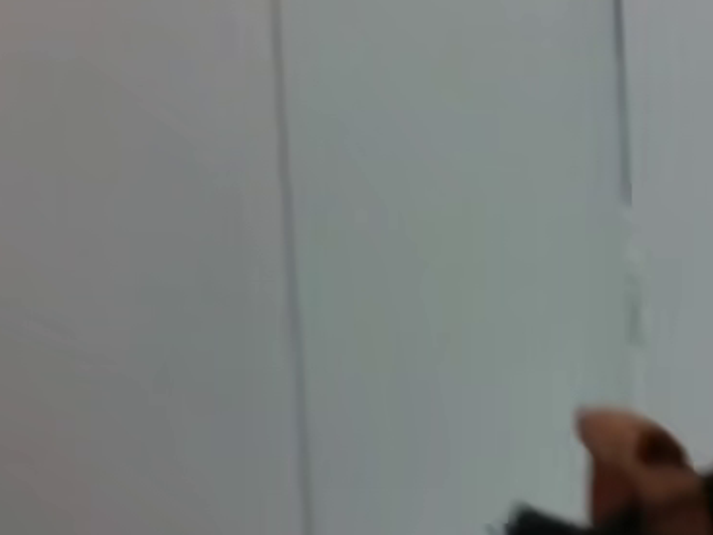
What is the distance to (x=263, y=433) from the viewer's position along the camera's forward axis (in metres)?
0.592

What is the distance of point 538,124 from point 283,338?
313mm

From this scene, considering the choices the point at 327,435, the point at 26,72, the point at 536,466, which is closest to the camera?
the point at 26,72

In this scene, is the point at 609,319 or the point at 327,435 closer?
the point at 327,435

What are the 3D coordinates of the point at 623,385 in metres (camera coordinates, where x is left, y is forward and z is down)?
(-0.215, 0.960, 0.095)

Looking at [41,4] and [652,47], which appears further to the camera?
[652,47]

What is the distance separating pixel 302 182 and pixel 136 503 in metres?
0.190

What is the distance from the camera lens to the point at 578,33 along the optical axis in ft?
2.894

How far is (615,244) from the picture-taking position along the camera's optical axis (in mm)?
938

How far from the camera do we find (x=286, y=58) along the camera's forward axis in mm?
603

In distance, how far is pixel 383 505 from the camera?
2.228 ft

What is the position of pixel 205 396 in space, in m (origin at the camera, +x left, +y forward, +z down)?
(0.072, 0.556, 0.062)

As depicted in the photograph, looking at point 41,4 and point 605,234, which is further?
point 605,234

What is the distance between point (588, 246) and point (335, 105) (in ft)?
1.078

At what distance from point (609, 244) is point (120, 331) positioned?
1.702 ft

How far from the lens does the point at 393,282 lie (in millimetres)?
685

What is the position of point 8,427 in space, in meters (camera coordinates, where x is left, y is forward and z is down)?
(0.138, 0.464, 0.064)

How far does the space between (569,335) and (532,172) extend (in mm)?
132

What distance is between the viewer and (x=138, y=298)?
518 millimetres

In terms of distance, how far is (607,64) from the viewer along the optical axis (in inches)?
36.36

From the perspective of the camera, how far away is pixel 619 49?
938mm

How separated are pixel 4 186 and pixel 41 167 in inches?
0.77

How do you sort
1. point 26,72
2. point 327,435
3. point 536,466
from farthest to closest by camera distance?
point 536,466 > point 327,435 > point 26,72
